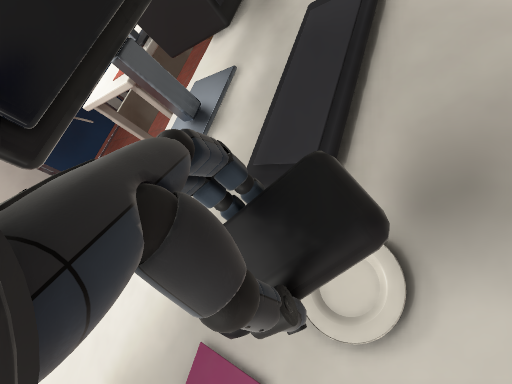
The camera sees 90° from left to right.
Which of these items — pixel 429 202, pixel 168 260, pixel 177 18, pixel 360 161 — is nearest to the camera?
pixel 168 260

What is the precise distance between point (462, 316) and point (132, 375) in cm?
44.9

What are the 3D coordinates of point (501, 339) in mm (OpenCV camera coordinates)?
(184, 111, 192)

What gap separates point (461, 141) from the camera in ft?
0.886

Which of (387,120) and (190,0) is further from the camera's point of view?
(190,0)

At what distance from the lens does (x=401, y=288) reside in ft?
0.766

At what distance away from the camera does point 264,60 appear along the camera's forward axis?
60.3 centimetres

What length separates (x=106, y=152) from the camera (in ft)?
12.267

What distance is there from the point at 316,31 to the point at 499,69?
29.1 cm

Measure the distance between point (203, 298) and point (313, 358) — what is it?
0.243 meters

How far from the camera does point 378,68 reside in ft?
1.257

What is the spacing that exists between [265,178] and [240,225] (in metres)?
0.229

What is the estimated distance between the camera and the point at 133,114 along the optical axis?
7.566ft

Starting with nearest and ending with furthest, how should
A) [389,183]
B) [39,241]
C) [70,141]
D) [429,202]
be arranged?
[39,241]
[429,202]
[389,183]
[70,141]

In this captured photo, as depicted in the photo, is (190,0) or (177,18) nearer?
(190,0)

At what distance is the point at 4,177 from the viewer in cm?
346.3

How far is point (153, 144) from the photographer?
91 millimetres

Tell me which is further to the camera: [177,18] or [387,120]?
[177,18]

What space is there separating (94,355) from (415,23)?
78.2 centimetres

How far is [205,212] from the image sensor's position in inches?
3.10

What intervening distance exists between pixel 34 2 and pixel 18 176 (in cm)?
434.5

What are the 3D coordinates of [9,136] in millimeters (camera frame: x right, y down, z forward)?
(-382, -86, 398)

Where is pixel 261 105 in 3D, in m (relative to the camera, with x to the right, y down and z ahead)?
(0.011, -0.177, 0.525)
